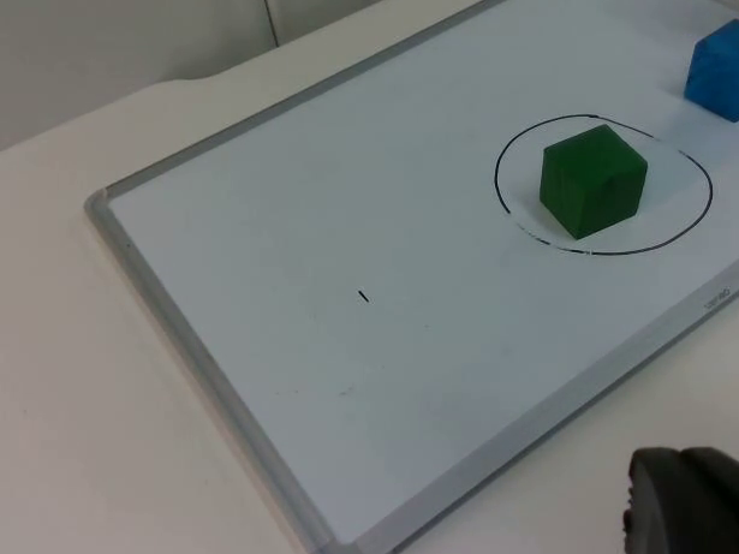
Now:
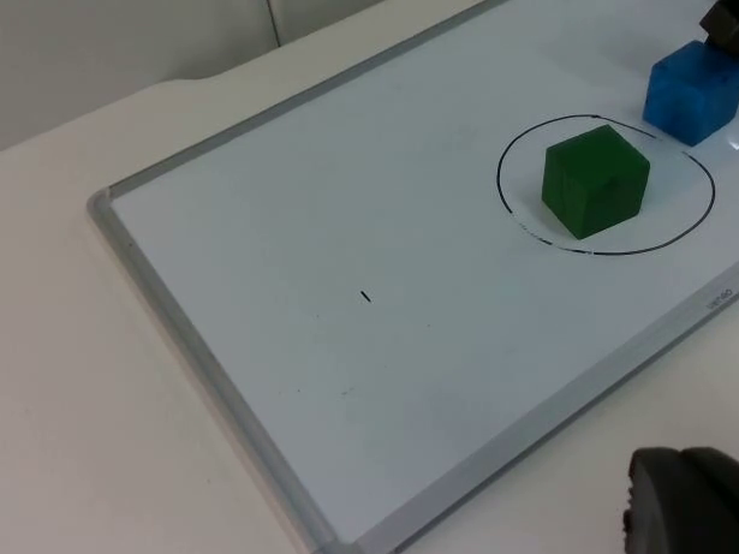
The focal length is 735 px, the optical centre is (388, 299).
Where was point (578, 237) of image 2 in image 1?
[576, 237]
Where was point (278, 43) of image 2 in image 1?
[276, 43]
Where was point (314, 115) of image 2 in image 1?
[311, 116]
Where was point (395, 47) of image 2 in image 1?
[393, 47]
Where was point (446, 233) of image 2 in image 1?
[444, 233]
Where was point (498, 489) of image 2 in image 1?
[496, 490]
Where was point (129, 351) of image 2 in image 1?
[127, 352]
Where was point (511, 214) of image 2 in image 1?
[509, 214]
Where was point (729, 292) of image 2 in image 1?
[727, 292]
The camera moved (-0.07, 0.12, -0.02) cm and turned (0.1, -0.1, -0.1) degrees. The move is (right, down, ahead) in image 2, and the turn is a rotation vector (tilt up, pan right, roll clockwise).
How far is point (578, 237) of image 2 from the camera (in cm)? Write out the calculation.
Match in image 1: (576, 237)
Lens distortion: small
Corrected for the turn = (576, 237) rotated by (-0.1, 0.1, 0.1) degrees = (577, 239)
Disparity in y = 239 - 237 = 2 px, too small to triangulate
Estimated depth ~ 51.5 cm
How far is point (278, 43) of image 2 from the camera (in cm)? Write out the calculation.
Match in image 1: (276, 43)
Lens distortion: small
Corrected for the turn = (276, 43) rotated by (-0.1, 0.1, 0.1) degrees = (278, 44)
Disparity in y = 44 - 43 = 1 px, too small to triangulate
Estimated depth ~ 77.7 cm
